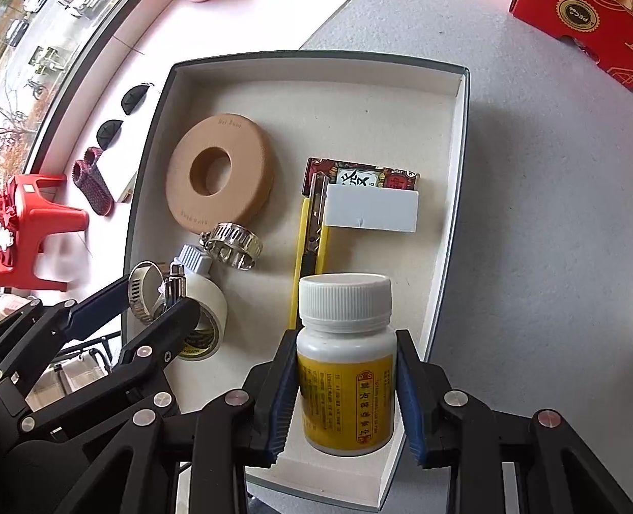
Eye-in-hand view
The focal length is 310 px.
What is the distance between the camera and the surface at x=225, y=386 (cm)?
21.2

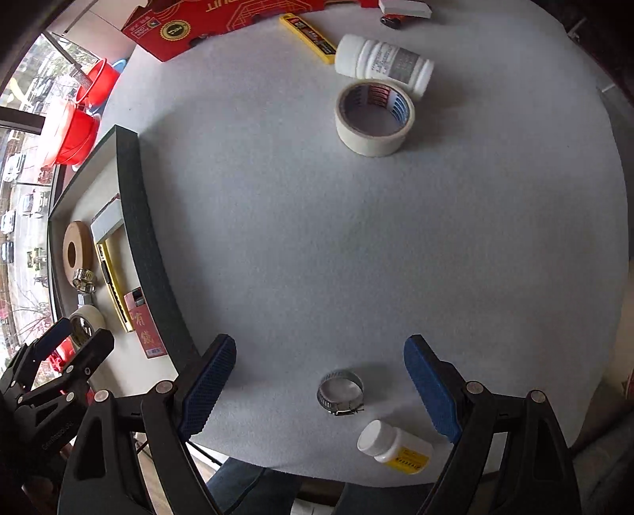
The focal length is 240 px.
What is the distance between the camera and the surface at x=504, y=256 (cm)?
15.2

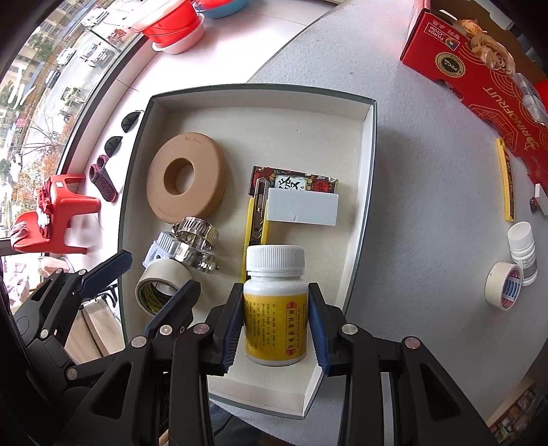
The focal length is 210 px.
What is the distance between the camera and the surface at x=352, y=125 (cm)?
15.6

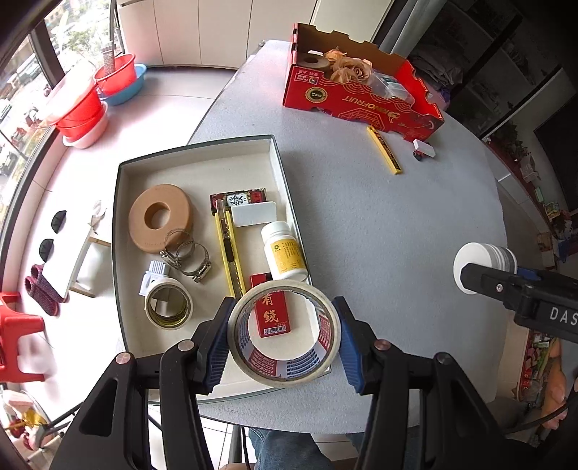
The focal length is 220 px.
What is the distance between the camera and the surface at x=389, y=345 (cm)?
7.5

